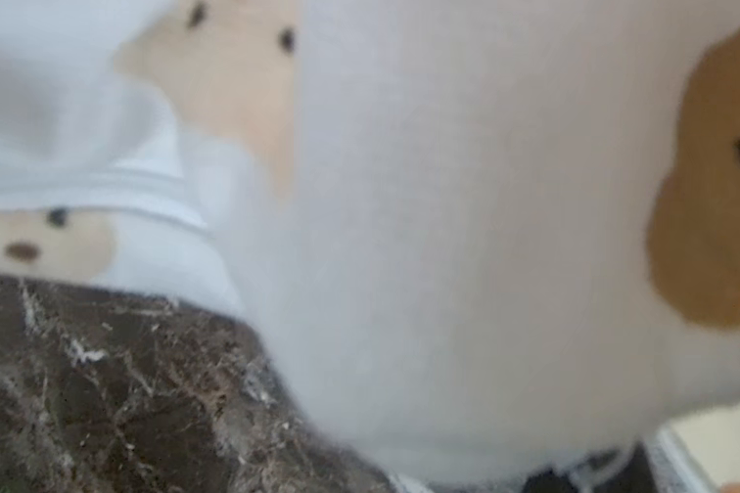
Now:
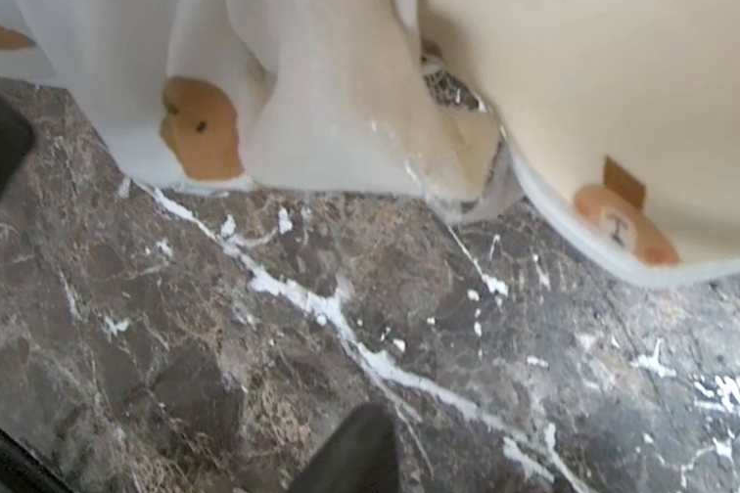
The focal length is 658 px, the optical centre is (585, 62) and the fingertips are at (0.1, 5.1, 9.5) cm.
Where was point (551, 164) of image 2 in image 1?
[710, 455]
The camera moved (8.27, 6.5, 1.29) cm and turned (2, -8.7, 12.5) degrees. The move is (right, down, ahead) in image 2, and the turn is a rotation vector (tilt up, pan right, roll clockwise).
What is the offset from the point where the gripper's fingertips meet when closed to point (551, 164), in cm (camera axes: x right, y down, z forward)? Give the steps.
Match in image 1: (710, 455)
Lens distortion: small
Corrected for the turn = (710, 455) rotated by (-2, 8.7, -12.5) degrees = (914, 458)
Disparity in x = 914 - 551 = 363 px
Pixels from centre = 914 - 585 = 329 px
Depth = (focal length * move right - pixels from centre * move ahead) / disparity = (658 * 8.27 - 329 * 1.29) / 363 = (5441.66 - 424.41) / 363 = 5017.25 / 363 = 13.8 cm
Right of the camera = (x - centre x) * depth / focal length = (551 - 585) * 13.8 / 658 = -0.7 cm
Down from the camera = (y - centre y) * depth / focal length = (164 - 62) * 13.8 / 658 = 2.1 cm
From the fingertips = (right, down, depth) - fingertips = (-0.7, 2.1, 13.8) - (0.1, 5.1, 9.5) = (-0.8, -3.0, 4.3) cm
Between the fingers? no
